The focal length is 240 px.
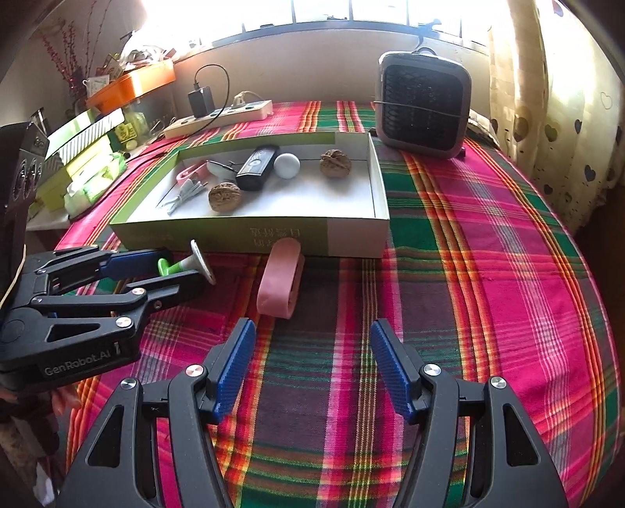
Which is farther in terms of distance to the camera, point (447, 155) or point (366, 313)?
point (447, 155)

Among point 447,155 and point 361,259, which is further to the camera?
point 447,155

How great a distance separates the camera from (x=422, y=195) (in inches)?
8.07

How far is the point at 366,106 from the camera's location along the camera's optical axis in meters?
0.427

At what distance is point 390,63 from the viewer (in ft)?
0.620

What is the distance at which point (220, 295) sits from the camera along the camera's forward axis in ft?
0.499

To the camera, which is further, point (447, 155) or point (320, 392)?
point (447, 155)

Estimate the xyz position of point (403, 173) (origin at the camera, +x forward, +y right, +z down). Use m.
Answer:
(0.233, 0.100, -0.096)

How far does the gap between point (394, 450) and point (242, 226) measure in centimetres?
15.6

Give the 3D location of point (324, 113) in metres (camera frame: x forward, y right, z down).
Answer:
(0.396, 0.026, -0.283)

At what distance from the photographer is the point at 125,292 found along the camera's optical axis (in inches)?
3.82

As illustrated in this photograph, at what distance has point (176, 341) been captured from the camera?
0.131 m

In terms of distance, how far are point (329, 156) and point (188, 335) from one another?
7.40 inches

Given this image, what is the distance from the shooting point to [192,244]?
0.139 metres

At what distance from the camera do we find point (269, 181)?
0.763 ft

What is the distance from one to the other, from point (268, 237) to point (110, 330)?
0.110m

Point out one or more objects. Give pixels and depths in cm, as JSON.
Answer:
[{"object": "pink oval clip", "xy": [281, 277], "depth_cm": 13.1}, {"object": "grey fan heater", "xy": [424, 106], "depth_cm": 20.7}]

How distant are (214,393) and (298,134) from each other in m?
0.245
